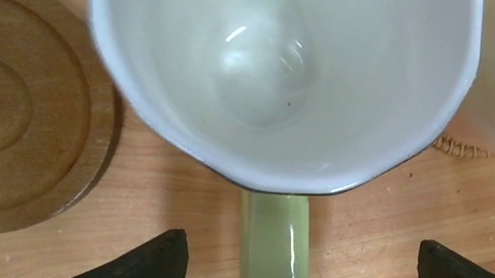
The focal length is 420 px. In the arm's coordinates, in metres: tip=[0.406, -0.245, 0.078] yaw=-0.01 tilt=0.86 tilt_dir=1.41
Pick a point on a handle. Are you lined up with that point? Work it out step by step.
Handle: pixel (273, 254)
Spot straight below the gripper: (281, 228)
Gap right in the picture: about -0.014 m
Gap up in the picture: about 0.005 m, after correcting for the viewing angle (in raw pixels, the point is below the landing spot)
Picture right, in the arm's axes = (cos(yaw), sin(yaw)) = (cos(-0.01), sin(-0.01)) = (1.000, -0.010)
Picture up, in the arm's axes = (-sin(yaw), cos(yaw)) = (0.010, 1.000)
Move = gap right * picture right + gap up * picture up = -0.014 * (1.000, -0.010) + 0.005 * (0.010, 1.000) = (-0.014, 0.005) m
Goal = tip + move = (0.406, -0.245) + (-0.014, 0.005) = (0.392, -0.240) m
Distance to move = sqrt((-0.014)^2 + 0.005^2) = 0.015 m
Lined up (within 0.02 m)? 0.015 < 0.02, so yes
